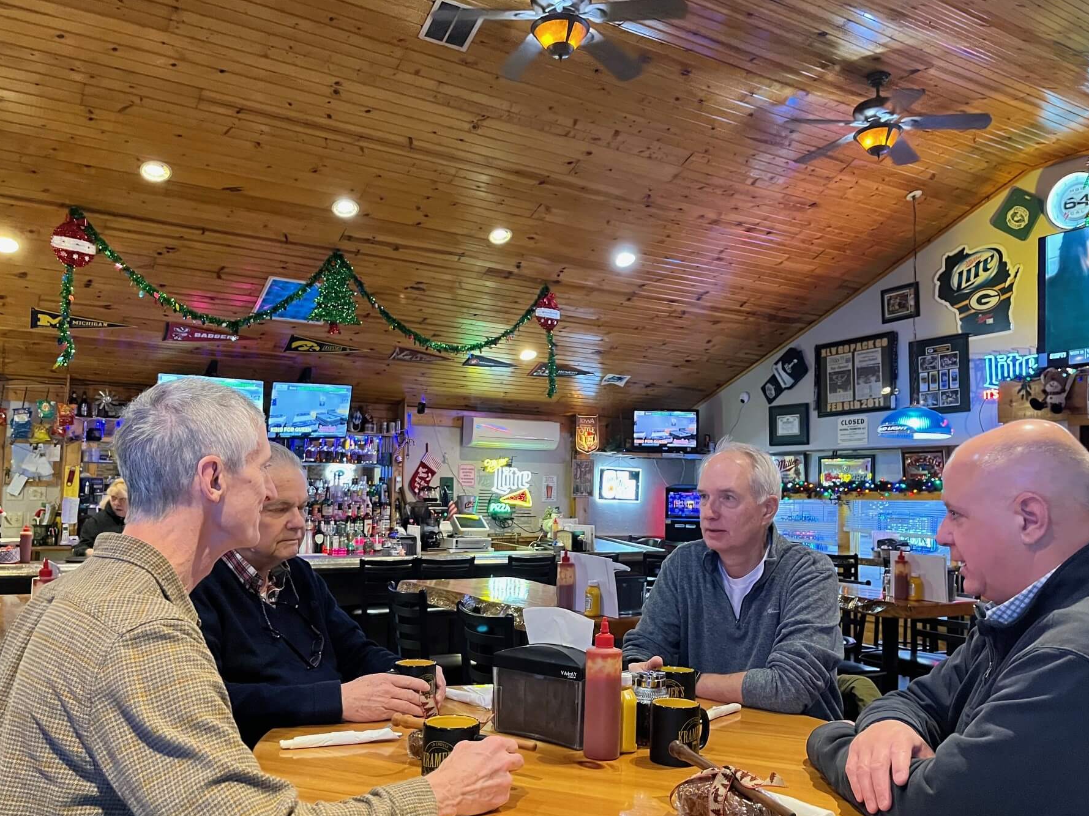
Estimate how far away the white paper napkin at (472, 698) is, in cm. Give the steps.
Edge pixels: (445, 694), (492, 697)
Physical span ≈ 12.1 cm
Apparent span = √((492 − 445)² + (697 − 694)²) = 47 px
Focal length ≈ 790 px
Distance = focal length × physical span ÷ apparent span = 790 × 12.1 ÷ 47 = 203.4 cm
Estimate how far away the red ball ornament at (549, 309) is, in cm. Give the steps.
Edge pixels: (548, 292), (548, 331)
Physical span ≈ 35.2 cm
Apparent span = 331 − 292 = 39 px
Distance = focal length × physical span ÷ apparent span = 790 × 35.2 ÷ 39 = 713.0 cm
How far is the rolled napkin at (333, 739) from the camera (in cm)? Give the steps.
Edge pixels: (279, 744), (400, 733)
Physical span ≈ 25.6 cm
Apparent span = √((400 − 279)² + (744 − 733)²) = 121 px
Distance = focal length × physical span ÷ apparent span = 790 × 25.6 ÷ 121 = 167.1 cm
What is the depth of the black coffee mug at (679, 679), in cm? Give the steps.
Edge pixels: (663, 672), (698, 672)
Physical span ≈ 7.8 cm
Apparent span = 698 − 663 = 35 px
Distance = focal length × physical span ÷ apparent span = 790 × 7.8 ÷ 35 = 176.1 cm
